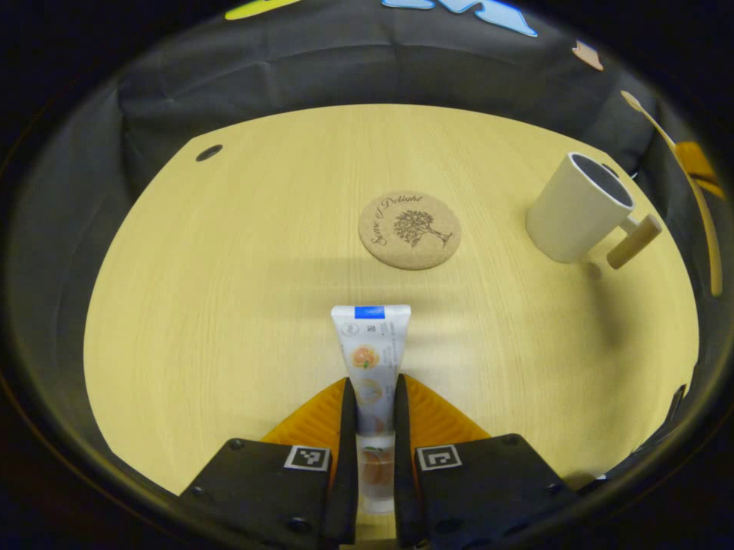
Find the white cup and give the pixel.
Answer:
(577, 208)

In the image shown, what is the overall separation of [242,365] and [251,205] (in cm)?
20.0

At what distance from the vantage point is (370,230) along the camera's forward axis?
227 mm

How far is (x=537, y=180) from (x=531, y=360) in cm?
30.0

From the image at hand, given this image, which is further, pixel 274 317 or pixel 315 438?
pixel 274 317

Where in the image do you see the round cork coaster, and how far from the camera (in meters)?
(409, 229), 0.226 meters

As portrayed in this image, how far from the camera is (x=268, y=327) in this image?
7.23 inches

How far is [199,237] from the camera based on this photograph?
0.236 metres

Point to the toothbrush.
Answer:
(709, 237)

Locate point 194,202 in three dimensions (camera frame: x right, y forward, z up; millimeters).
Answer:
(-246, 270, 119)

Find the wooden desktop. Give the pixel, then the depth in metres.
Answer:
[229, 290], 0.201 metres

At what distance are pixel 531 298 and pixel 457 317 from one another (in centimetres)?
8.1

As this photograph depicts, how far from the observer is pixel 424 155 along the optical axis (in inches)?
11.80

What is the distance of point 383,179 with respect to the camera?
271 mm

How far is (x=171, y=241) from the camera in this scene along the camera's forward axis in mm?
235

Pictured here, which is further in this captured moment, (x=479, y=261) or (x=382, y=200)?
(x=382, y=200)

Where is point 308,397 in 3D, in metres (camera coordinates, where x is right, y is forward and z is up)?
(-0.044, 0.155, -0.102)

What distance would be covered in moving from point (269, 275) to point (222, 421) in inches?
6.09

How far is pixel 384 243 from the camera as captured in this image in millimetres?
219

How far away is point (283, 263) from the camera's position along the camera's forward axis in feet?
0.701

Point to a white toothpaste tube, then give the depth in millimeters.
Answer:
(370, 351), 113 millimeters

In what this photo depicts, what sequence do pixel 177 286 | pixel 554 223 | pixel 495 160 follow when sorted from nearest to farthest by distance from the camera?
pixel 554 223, pixel 177 286, pixel 495 160
